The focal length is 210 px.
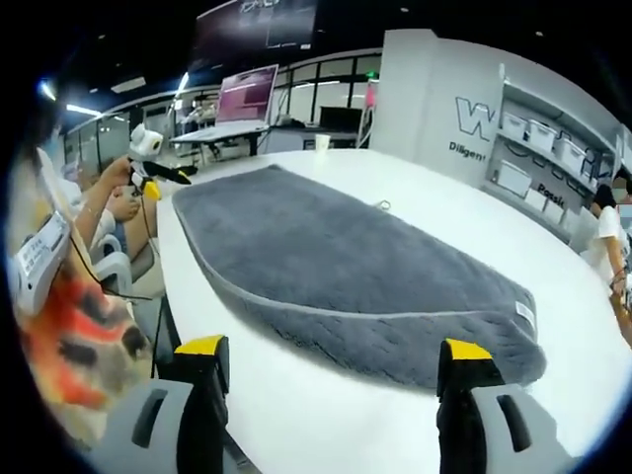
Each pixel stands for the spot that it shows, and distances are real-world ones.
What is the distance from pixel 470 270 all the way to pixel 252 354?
31.0 centimetres

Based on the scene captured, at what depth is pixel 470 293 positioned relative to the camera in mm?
224

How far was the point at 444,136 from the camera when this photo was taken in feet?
6.900

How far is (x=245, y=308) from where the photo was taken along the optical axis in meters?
0.188

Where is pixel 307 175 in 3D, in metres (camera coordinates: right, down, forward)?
(-0.057, -0.205, 0.580)

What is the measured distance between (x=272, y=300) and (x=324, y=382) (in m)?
0.094

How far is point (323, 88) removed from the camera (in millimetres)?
3605

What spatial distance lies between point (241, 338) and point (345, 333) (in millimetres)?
93

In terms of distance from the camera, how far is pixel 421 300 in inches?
8.38

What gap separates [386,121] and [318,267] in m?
2.888

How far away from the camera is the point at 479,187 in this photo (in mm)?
2005

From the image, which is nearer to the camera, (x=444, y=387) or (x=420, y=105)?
(x=444, y=387)

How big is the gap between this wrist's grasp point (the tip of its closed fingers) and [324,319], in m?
0.061

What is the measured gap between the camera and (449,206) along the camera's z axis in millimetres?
506

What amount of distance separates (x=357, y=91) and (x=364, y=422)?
431.8 cm

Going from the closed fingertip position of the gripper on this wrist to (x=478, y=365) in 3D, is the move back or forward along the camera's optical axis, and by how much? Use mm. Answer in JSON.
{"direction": "back", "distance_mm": 64}

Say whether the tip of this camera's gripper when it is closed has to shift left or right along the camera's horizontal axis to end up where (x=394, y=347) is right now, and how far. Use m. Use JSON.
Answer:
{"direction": "right", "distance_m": 0.048}

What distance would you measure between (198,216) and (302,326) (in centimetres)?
28.2

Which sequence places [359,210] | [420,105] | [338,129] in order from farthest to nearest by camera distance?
[338,129] > [420,105] > [359,210]

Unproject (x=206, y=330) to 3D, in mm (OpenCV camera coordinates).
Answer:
(-113, 79, 161)

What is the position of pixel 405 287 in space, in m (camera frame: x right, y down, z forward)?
(0.091, 0.049, 0.229)

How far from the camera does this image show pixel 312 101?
3.953 meters

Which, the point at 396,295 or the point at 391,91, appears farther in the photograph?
the point at 391,91

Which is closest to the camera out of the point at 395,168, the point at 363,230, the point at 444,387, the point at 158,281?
the point at 444,387

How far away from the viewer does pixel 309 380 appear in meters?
0.140

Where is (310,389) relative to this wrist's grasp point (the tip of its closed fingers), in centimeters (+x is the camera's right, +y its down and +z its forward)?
(-2.4, 5.5, 0.5)
